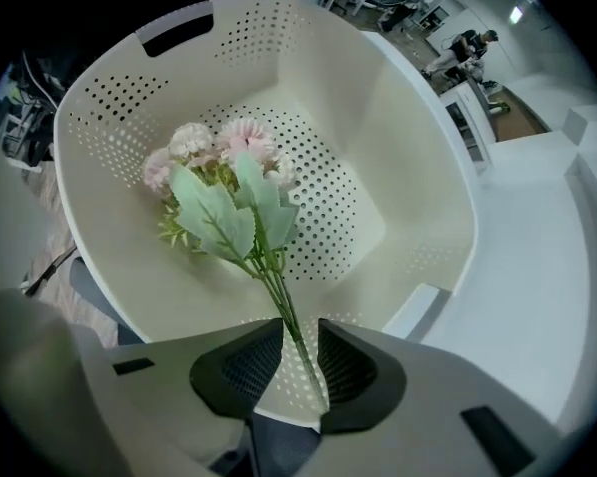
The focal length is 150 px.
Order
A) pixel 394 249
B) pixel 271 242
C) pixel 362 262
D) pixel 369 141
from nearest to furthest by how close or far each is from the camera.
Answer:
pixel 271 242, pixel 369 141, pixel 394 249, pixel 362 262

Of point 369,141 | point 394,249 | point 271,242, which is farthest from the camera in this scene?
point 394,249

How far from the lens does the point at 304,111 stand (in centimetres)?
20.1

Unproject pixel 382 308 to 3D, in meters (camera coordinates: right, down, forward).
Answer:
(0.087, 0.072, 0.136)

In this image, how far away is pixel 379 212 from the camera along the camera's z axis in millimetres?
232

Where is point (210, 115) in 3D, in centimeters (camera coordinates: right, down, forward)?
(-13.0, -18.2, 17.0)

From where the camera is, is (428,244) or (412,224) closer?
(428,244)

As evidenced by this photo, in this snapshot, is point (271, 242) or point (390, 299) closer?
point (271, 242)

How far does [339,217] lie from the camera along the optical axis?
218mm

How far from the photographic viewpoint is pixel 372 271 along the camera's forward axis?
0.624 feet

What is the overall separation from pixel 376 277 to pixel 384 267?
1.9 centimetres

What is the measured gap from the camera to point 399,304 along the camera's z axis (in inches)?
4.98

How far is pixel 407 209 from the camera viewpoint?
0.600 feet

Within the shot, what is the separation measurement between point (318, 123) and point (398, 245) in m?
0.222

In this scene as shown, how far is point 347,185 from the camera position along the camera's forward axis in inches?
8.67

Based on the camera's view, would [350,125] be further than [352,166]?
No

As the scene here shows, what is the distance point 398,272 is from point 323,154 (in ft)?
0.634

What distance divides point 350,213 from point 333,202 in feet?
0.106

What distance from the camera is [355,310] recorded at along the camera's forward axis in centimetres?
15.6

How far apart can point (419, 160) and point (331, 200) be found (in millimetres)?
124

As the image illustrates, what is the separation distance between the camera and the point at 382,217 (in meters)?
0.233

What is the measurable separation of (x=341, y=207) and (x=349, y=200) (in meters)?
0.018

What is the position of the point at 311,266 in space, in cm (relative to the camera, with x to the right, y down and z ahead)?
(1.8, 4.0, 21.1)
